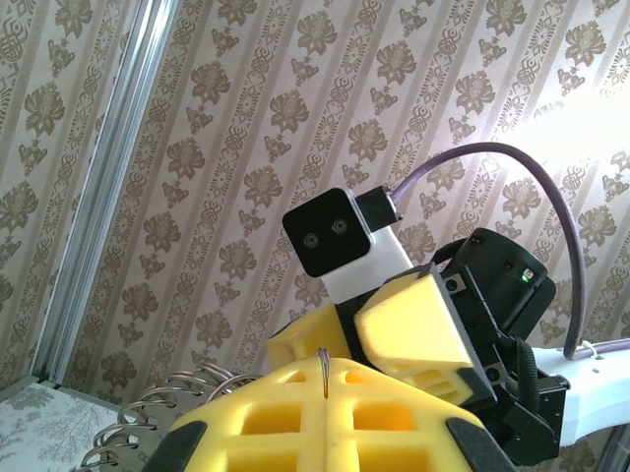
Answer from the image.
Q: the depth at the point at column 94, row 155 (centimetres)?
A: 62.6 cm.
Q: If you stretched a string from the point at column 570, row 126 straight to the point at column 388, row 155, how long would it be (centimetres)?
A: 31.0 cm.
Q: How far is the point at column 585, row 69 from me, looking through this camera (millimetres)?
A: 630 mm.
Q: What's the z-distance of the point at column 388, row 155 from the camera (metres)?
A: 0.650 m.
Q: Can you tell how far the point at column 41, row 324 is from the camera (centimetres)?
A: 65.3 cm.
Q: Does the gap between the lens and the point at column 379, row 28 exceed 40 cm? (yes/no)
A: Yes.
